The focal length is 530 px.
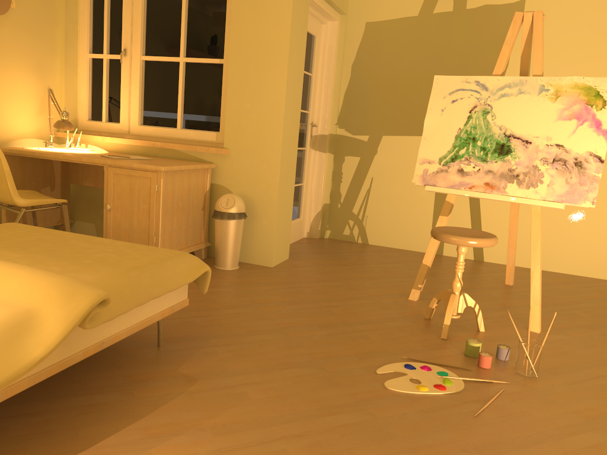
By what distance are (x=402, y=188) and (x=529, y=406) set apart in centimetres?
300

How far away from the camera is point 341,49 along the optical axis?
192 inches

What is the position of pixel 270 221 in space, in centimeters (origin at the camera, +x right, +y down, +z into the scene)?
(-24, -4, 387)

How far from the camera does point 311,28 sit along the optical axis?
4.54 metres

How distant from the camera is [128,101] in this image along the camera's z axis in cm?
428

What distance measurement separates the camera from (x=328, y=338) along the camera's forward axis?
2632 mm

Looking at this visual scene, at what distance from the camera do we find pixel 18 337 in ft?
4.78

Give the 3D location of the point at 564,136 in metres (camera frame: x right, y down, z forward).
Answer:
(1.46, -0.51, 2.95)

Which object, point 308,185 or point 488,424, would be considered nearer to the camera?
point 488,424

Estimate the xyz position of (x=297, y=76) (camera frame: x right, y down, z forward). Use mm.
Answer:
(-41, -1115, 3869)

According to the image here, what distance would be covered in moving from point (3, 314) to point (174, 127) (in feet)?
9.56

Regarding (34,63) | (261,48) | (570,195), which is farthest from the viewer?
(34,63)

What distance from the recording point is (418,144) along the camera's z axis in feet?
15.8

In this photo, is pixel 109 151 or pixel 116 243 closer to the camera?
pixel 116 243

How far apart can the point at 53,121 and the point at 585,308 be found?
4.27 m

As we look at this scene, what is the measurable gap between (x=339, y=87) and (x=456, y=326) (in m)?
2.78

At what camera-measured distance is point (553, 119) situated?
9.81 feet

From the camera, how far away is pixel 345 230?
5.15 m

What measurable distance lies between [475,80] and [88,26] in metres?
3.11

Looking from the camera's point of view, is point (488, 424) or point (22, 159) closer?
point (488, 424)

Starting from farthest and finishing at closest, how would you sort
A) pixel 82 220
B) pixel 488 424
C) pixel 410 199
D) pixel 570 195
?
pixel 410 199
pixel 82 220
pixel 570 195
pixel 488 424

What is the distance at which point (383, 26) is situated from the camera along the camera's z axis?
4762mm

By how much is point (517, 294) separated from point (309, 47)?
105 inches
